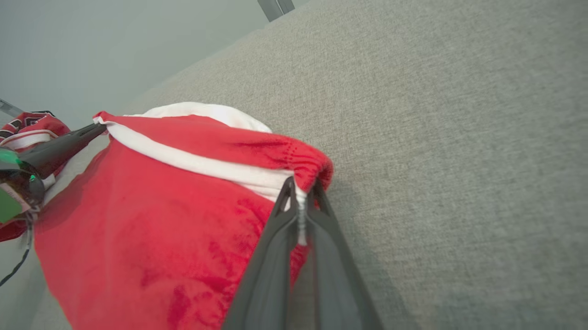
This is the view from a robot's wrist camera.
Input: Please tell me the depth of the point at 396,308 as seen from the camera. Roughly is fine.
Output: 0.08 m
Input: From the camera, how far is the point at 47,311? Roughly is fine.
Output: 0.18 m
Input: Measure the point at 381,199 to the point at 502,60, straight line. Roughly is fine.
Output: 0.09 m
Input: The point at 363,78 closer than 0.11 m to the lens? Answer yes or no.
Output: No
Input: What's the distance from my viewpoint to the point at 381,199? Roughly is fine.
Output: 0.10 m
Input: Could you figure out which of the point at 502,60 and the point at 543,231 is farther away?
Output: The point at 502,60
Input: Along the viewing direction, how far away is the point at 520,124? Roughly is fine.
Output: 0.09 m
